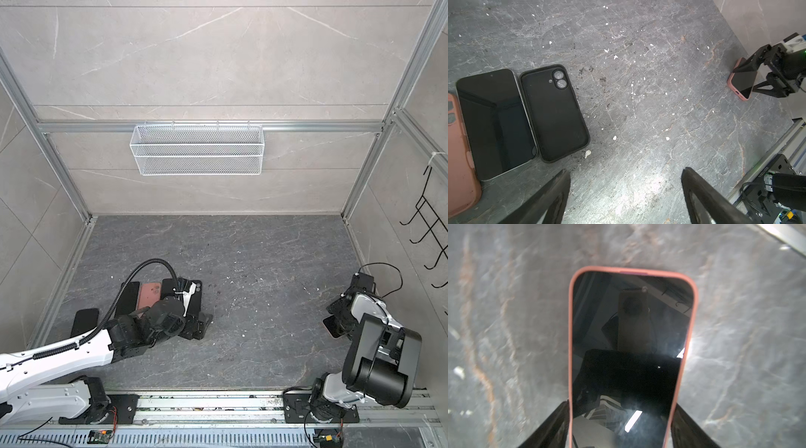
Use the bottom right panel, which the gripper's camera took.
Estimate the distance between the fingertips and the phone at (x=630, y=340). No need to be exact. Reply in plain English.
The distance from the fingertips to the phone at (x=630, y=340) is 0.05 m.
